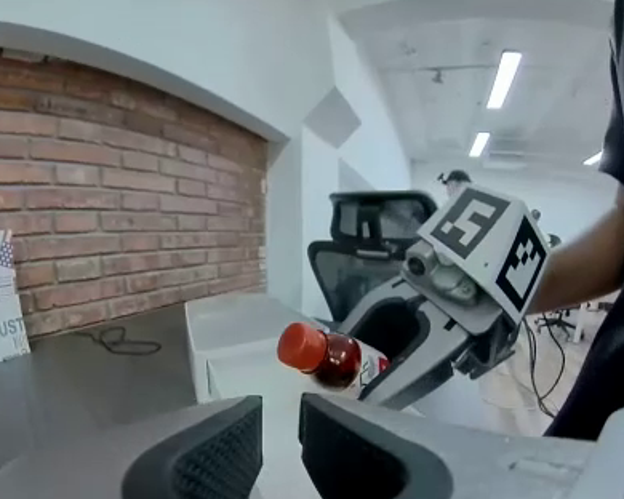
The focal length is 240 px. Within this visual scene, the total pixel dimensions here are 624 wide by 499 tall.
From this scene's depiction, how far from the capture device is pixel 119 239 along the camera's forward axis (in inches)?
22.07

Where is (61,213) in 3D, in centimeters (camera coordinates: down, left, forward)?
(-10.7, 60.8, 41.7)

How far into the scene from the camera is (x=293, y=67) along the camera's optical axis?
103.1cm

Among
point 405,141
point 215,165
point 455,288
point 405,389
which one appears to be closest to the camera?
point 405,389

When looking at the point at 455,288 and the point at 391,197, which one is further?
the point at 391,197

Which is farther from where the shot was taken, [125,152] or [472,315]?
[125,152]

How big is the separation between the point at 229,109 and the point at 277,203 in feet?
1.556

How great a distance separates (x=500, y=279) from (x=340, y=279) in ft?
2.369

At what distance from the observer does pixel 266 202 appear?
3.818 ft

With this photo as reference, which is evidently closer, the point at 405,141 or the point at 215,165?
the point at 215,165

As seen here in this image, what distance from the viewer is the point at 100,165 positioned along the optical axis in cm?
50.1

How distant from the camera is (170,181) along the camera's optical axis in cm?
70.7

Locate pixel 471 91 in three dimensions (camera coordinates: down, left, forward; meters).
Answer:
(-2.306, -2.335, 2.960)

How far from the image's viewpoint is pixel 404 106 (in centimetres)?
361.8

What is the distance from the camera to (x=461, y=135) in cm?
427.4

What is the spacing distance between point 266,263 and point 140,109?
0.833m

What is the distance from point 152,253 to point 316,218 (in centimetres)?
76.4

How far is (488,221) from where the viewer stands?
16.3cm

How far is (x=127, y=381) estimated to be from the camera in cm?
29.4

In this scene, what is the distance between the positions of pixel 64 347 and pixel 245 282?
2.456 feet

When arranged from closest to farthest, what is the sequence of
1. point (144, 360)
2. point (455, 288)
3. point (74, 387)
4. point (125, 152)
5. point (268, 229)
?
point (455, 288) < point (74, 387) < point (144, 360) < point (125, 152) < point (268, 229)

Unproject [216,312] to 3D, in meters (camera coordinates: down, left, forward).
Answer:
(0.118, 0.179, 0.423)

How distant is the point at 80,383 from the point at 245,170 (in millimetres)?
965
